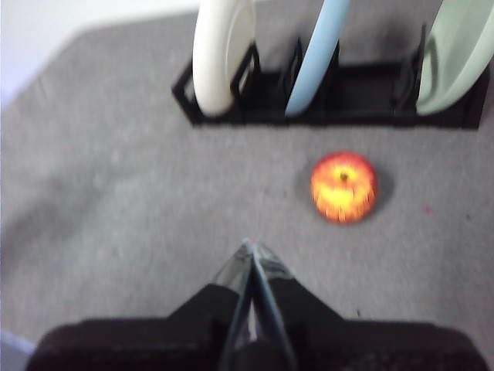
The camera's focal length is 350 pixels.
How far up or down in the gripper frame must the TCP shift to be aligned with the plate at pixel column 333, row 13? Reply in plain English.
Answer: In the wrist camera image, the vertical offset of the plate at pixel column 333, row 13 from the gripper's pointing line is 0.104m up.
how far ahead of the gripper tips is the plate at pixel column 333, row 13 along its axis
Reply in plain English.
Answer: The plate at pixel column 333, row 13 lies ahead of the gripper tips, along the gripper axis, by 0.260m.
How far does the apple at pixel column 343, row 179 sit to either side of the jaws? Reply in plain English.
Answer: Compared with the fingertips, the apple at pixel column 343, row 179 sits off to the side by 0.092m to the right.
